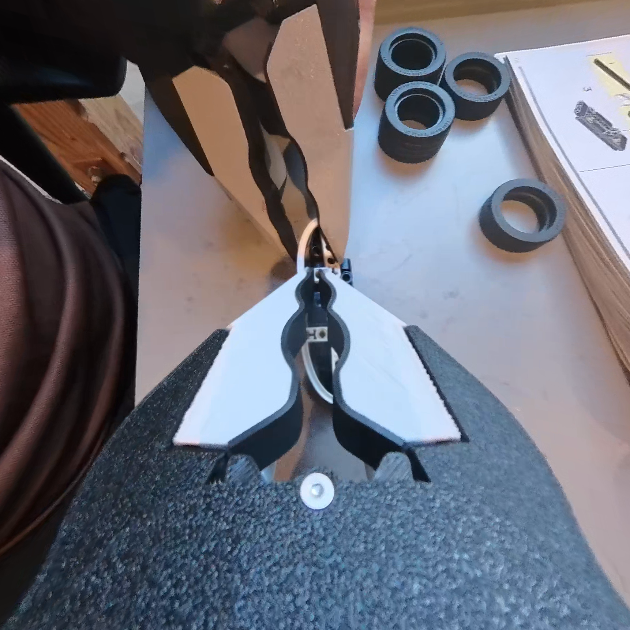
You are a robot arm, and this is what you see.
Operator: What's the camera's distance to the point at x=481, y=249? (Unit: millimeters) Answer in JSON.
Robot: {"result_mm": 175}
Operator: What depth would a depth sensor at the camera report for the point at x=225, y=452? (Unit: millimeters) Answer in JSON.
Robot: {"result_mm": 64}
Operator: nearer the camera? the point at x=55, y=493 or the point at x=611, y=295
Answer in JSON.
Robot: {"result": "point at x=611, y=295"}
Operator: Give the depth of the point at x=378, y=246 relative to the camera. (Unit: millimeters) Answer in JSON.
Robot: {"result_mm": 178}
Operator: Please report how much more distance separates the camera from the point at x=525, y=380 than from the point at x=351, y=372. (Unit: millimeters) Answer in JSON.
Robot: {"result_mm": 78}
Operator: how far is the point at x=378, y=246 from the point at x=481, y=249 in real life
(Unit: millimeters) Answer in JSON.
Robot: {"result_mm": 62}
